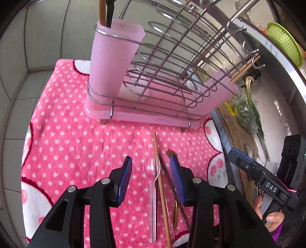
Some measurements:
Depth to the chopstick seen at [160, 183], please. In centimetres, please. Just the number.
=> 19.8
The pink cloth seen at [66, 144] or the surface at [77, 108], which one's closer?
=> pink cloth seen at [66, 144]
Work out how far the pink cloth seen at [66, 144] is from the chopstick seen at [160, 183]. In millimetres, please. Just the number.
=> 177
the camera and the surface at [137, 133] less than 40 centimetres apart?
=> Yes.
